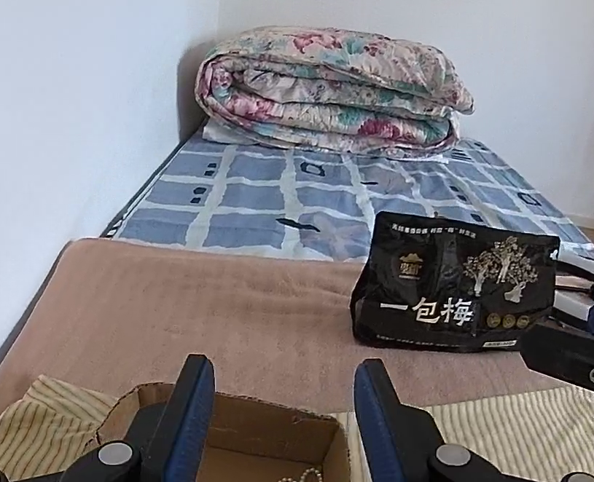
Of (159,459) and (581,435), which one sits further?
(581,435)

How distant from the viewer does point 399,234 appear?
46.5 centimetres

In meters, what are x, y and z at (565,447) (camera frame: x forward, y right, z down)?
(0.364, 0.276, 0.207)

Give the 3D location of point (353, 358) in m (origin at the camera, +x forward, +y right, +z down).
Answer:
(0.475, 0.062, 0.127)

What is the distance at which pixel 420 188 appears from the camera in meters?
1.030

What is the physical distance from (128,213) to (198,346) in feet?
1.291

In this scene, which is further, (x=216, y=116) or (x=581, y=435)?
(x=216, y=116)

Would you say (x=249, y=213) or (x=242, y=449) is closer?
(x=242, y=449)

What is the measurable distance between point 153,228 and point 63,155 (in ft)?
0.709

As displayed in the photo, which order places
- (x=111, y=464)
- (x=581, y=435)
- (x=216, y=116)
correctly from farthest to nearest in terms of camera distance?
(x=216, y=116)
(x=581, y=435)
(x=111, y=464)

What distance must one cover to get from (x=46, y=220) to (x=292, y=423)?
0.406 meters

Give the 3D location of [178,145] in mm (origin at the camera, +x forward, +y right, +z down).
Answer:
(1176, -321, -262)

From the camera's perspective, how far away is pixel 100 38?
58.8cm

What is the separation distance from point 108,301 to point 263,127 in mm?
759

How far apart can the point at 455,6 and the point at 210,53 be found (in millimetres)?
971

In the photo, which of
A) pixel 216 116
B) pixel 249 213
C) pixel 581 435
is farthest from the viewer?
pixel 216 116

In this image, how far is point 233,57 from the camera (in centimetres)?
104.8

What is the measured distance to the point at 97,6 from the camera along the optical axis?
0.551m

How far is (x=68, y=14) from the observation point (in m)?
0.473

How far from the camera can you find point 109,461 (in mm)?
71

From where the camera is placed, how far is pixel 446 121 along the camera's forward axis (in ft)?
3.830

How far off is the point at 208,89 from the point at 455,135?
681 mm

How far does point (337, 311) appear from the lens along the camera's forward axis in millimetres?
546
